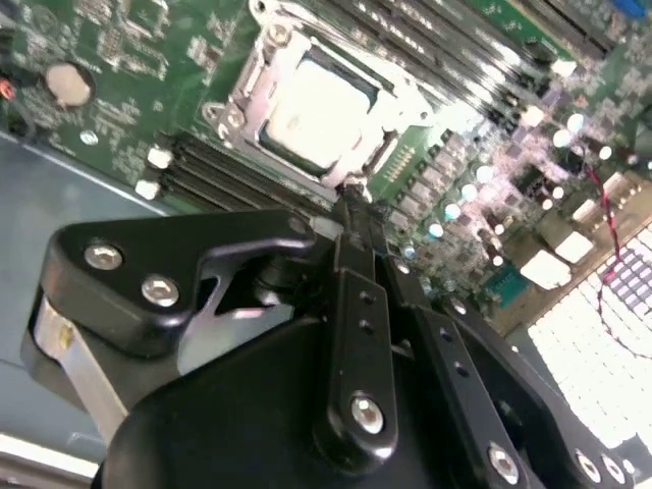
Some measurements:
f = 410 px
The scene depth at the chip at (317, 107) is 19.8 centimeters.
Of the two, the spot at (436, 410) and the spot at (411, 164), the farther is the spot at (411, 164).
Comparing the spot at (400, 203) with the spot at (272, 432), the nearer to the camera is the spot at (272, 432).
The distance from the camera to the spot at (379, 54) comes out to 19.1 centimeters.
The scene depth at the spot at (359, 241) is 12.3 centimeters.
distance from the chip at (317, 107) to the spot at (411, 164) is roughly 6.1 centimeters
